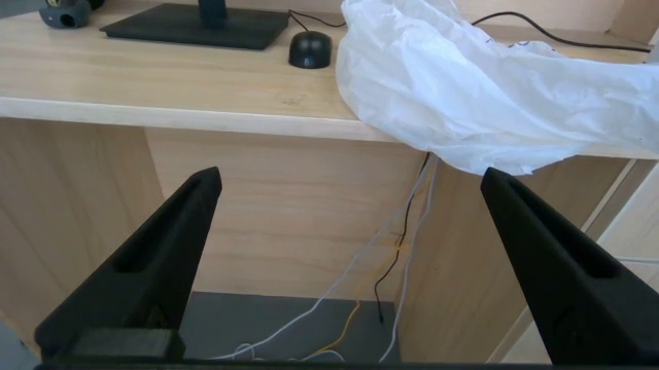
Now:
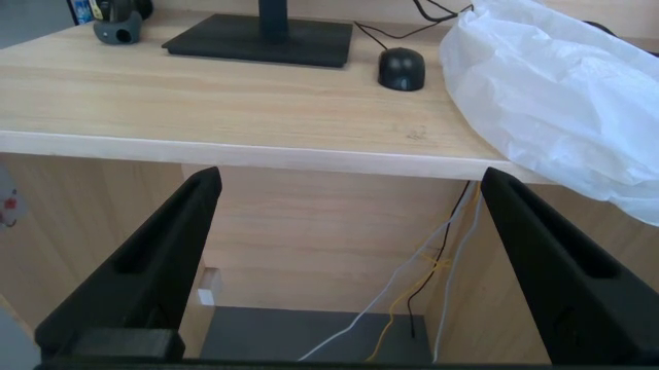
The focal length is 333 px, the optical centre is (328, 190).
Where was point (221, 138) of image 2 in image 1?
[120, 103]
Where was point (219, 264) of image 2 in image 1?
hidden
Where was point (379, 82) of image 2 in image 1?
[288, 61]
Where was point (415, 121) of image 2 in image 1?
[300, 92]
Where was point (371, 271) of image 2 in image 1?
[336, 257]
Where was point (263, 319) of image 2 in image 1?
[234, 302]
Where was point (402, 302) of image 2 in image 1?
[367, 288]
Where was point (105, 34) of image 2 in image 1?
[50, 18]
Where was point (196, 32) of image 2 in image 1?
[138, 18]
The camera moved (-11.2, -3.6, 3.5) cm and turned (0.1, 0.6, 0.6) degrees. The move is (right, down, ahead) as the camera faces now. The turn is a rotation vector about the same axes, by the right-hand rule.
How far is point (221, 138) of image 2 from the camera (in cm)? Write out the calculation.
Match in image 1: (120, 103)
Lens distortion: small
Corrected for the turn = (120, 103) rotated by (-0.1, -0.6, -0.6) degrees = (114, 105)
Parallax in x = 114 - 221 = -107 px
Pixels from centre = 114 - 328 = -214 px
Depth = (focal length * move right - pixels from centre * move ahead) / parallax = (333 * (-11.2) - (-214) * 3.5) / (-107) = (-3729.6 - (-749)) / (-107) = -2980.6 / (-107) = 27.9 cm
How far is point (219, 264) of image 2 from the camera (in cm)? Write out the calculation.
Match in image 1: hidden, so can't triangulate
Depth: about 100.1 cm
